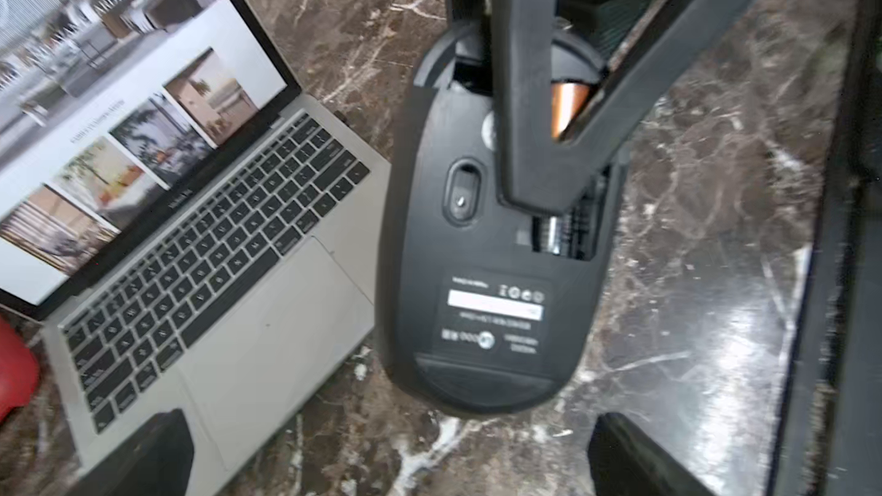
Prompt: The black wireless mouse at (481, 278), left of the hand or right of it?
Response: Hmm, right.

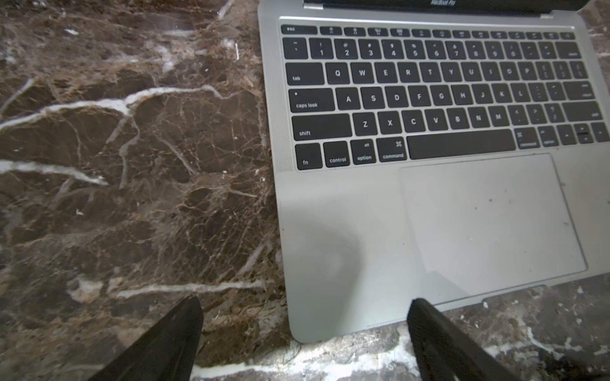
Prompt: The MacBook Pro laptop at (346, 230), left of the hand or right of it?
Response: Hmm, right.

